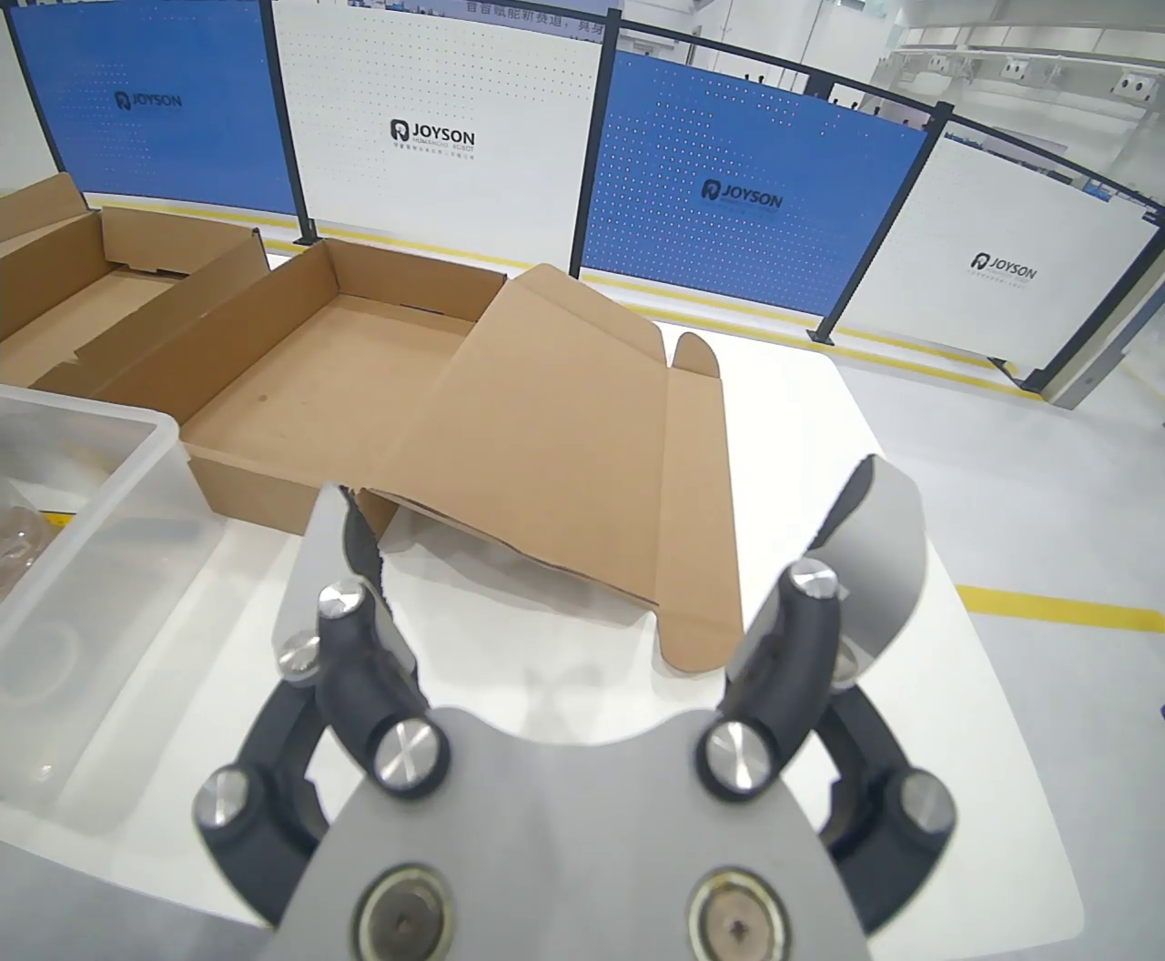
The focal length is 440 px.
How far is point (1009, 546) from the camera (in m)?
1.52
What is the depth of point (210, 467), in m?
0.26
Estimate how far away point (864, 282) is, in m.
2.27
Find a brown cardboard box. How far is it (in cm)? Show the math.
Location: (528, 411)
Edges: (191, 323), (731, 507)
Size in the image = sqrt((731 - 191)**2 + (507 - 323)**2) = 570 px
Real size ~ 48.1 cm
Depth = focal length * real size / size in the image = 440 * 48.1 / 570 = 37.1 cm
